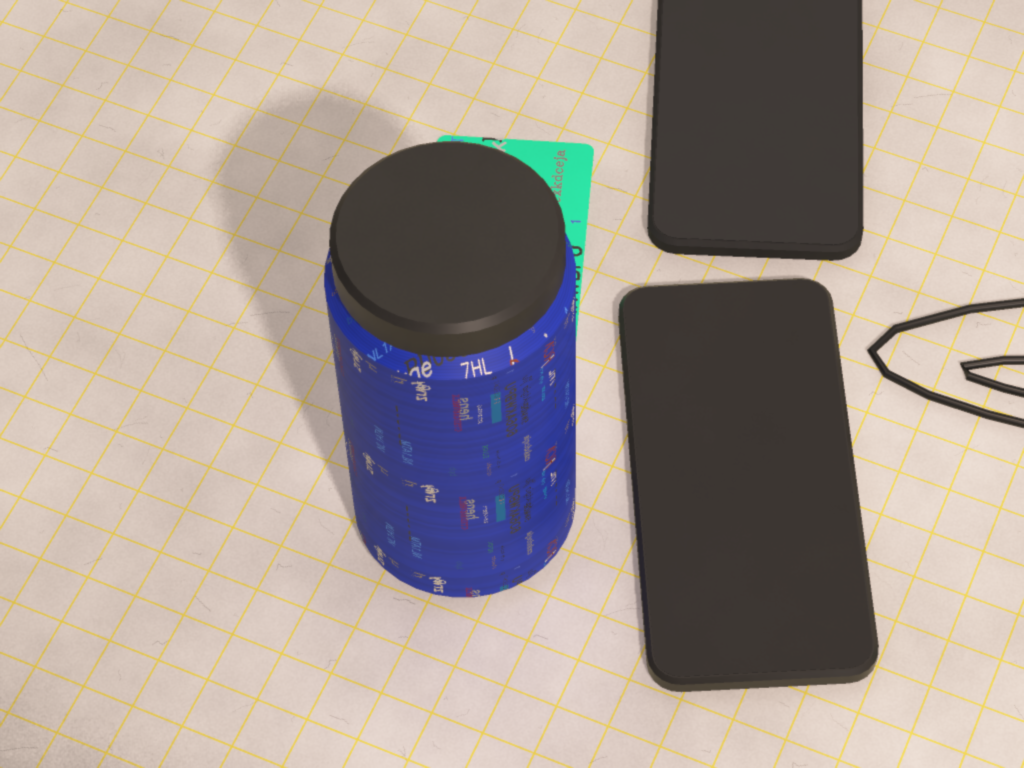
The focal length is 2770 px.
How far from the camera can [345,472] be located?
87.9 cm

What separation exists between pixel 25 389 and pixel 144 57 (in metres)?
0.14

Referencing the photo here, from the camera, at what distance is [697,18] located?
0.96m

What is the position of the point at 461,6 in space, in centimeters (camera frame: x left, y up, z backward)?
(1.8, 13.4, -98.1)

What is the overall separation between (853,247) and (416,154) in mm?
210

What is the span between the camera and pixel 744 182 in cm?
92.7

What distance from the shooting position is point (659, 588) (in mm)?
845

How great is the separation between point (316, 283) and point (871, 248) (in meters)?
0.18

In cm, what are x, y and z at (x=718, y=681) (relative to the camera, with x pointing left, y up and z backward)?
(-6.2, -8.9, -82.9)

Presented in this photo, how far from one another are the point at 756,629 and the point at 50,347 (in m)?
0.25

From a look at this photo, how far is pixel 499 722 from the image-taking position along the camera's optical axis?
83.1 cm

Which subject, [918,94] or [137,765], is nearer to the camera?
[137,765]

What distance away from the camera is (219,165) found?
945 mm

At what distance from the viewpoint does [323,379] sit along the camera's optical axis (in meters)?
0.90

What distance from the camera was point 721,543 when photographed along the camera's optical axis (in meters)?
0.85

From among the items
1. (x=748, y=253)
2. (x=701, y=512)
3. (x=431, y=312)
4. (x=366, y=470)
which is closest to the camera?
(x=431, y=312)
